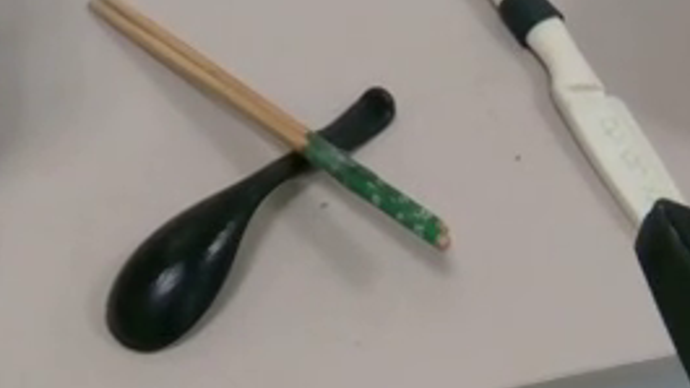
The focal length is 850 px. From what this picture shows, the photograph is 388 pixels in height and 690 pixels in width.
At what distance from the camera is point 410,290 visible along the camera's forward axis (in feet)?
1.070

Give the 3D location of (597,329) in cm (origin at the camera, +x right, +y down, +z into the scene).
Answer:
(9.2, 5.0, 32.0)

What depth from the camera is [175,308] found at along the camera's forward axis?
293mm

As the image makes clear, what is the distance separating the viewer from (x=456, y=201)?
35.9cm

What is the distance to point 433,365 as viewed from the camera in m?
0.304

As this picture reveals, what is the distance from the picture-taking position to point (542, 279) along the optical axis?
0.334 metres

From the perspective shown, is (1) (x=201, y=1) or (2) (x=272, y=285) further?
(1) (x=201, y=1)

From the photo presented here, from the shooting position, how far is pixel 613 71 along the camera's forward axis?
0.423 m

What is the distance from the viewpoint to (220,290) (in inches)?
12.03

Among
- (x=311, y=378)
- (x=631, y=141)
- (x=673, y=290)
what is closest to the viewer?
(x=673, y=290)

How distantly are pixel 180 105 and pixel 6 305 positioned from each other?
0.127 m

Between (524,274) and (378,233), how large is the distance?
0.192 feet

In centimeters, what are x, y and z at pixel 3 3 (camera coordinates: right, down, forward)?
(-17.8, -9.9, 43.8)

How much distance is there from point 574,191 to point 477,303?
75mm

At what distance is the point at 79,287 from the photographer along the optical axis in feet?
1.040

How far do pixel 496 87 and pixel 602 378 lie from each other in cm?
15.5

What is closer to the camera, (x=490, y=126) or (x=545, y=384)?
(x=545, y=384)

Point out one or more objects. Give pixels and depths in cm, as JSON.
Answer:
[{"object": "black spoon", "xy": [230, 253], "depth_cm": 30.7}, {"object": "white knife", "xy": [574, 82], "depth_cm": 40.0}]
